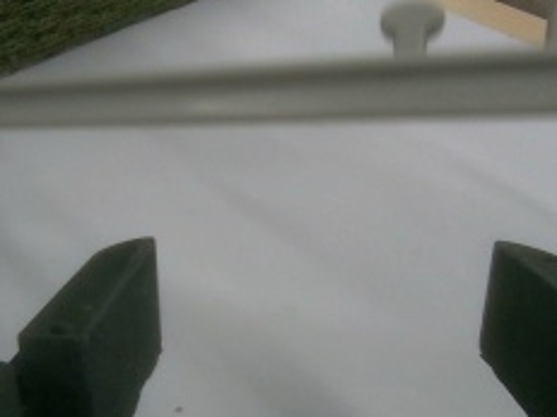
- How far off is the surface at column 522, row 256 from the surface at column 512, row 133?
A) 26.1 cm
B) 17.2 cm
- A
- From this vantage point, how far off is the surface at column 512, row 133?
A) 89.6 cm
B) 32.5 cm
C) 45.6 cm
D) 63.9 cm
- B
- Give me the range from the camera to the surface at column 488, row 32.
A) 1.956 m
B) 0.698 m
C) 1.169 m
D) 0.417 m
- D
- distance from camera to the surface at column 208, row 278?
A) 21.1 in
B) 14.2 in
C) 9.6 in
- C
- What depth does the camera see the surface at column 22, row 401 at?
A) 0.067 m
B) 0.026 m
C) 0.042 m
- A
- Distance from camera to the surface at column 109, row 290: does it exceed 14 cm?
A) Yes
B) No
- B
